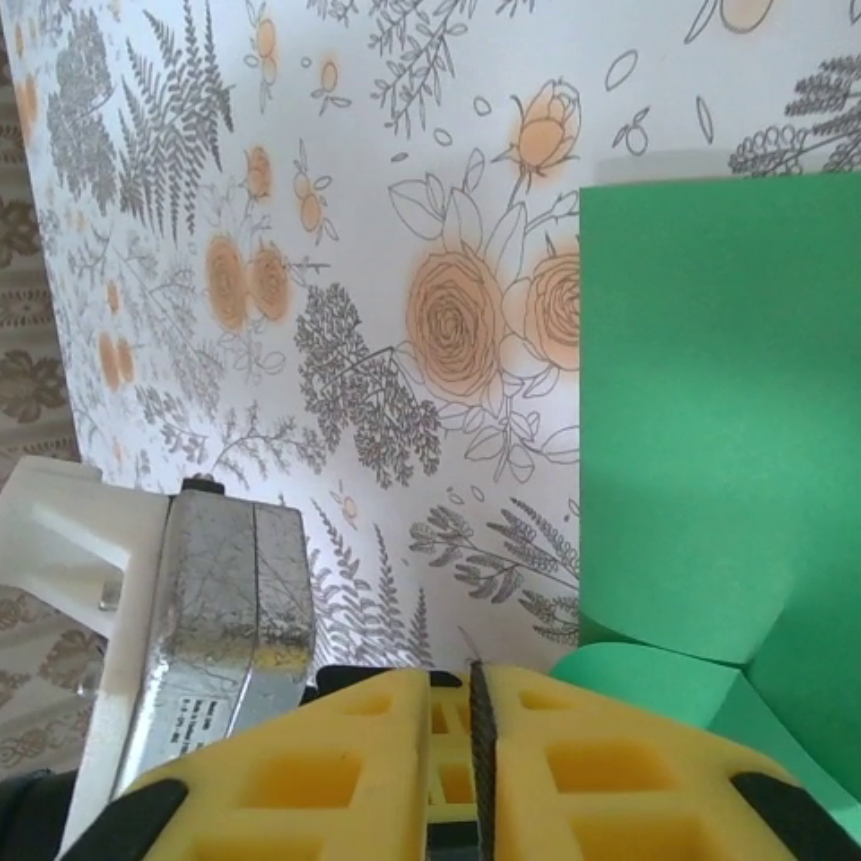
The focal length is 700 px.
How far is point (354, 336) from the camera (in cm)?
22.8
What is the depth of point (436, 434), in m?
0.20
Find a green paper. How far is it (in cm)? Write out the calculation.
Position in the image: (797, 390)
Endpoints: (798, 178), (798, 738)
Span in pixels = 738 − 178 = 560 px
Physical span ≈ 10.2 cm
Depth = focal length × physical span ÷ span in pixels = 700 × 10.2 ÷ 560 = 12.7 cm
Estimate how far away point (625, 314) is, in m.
0.14
